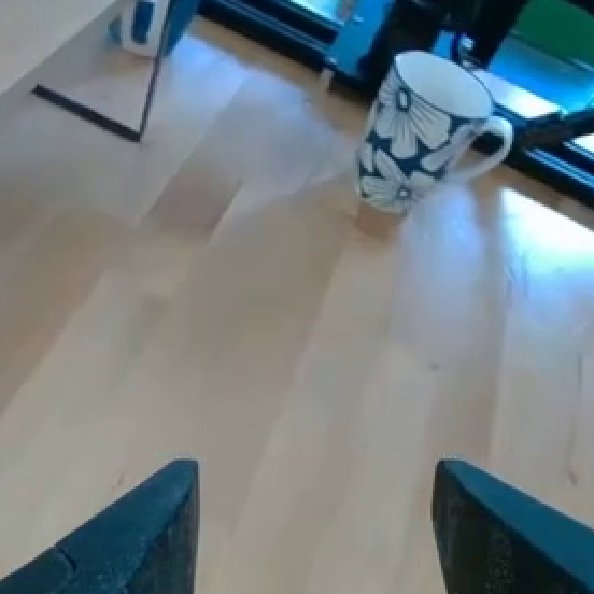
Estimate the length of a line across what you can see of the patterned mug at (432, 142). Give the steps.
Physical size ~ 12.1 cm
Edges: (398, 212), (468, 71)
Size in pixels = sqrt((468 - 398)**2 + (212 - 71)**2) = 157 px
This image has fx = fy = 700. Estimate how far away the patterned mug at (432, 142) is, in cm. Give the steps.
Depth = focal length * physical size / size in pixels = 700 * 12.1 / 157 = 53.9 cm
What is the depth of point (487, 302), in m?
0.571
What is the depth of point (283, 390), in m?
0.450
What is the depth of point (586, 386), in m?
0.549
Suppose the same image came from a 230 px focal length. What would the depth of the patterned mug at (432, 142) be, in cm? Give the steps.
Depth = focal length * physical size / size in pixels = 230 * 12.1 / 157 = 17.7 cm
